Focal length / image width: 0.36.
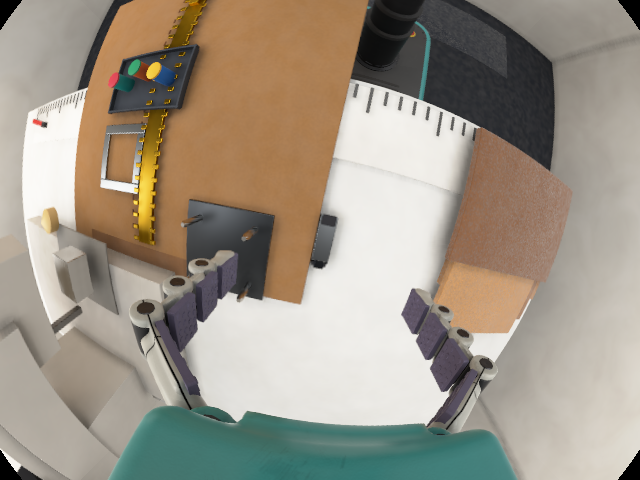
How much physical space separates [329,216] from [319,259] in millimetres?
79

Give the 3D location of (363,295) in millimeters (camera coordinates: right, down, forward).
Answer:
(86, 109, 440)

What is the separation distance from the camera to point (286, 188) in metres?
0.376

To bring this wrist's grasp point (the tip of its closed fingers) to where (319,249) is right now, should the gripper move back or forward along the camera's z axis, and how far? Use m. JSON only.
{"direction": "forward", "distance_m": 0.251}

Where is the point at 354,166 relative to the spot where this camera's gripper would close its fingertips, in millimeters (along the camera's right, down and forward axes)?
(55, -155, 226)

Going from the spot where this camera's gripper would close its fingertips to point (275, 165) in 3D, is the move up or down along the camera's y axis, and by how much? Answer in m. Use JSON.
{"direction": "up", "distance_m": 0.154}

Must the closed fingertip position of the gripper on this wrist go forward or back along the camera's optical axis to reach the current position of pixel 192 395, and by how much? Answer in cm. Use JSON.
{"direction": "back", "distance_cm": 9.8}

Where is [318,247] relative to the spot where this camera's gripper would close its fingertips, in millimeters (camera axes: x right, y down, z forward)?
(-5, -18, 250)

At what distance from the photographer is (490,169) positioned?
31.9cm

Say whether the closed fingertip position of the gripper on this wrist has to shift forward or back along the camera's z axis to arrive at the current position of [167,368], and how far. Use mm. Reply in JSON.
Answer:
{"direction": "back", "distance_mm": 96}

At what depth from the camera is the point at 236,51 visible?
0.991ft

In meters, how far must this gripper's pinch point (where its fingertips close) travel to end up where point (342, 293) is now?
0.305

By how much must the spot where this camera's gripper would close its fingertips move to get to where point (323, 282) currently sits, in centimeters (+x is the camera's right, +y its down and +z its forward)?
(0.4, 5.0, 28.7)

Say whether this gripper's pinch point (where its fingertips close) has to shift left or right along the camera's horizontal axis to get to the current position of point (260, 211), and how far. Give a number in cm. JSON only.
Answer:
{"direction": "left", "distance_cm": 10.6}

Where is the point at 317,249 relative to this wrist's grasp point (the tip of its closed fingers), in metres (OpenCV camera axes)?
(-0.007, -0.014, 0.251)

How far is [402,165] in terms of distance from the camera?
366mm

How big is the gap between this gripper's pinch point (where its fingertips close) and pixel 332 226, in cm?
24.0

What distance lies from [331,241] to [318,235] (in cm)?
2.5

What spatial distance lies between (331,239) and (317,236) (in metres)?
0.024

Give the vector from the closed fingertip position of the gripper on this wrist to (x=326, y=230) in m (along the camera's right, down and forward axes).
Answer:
(0.008, -0.047, 0.241)
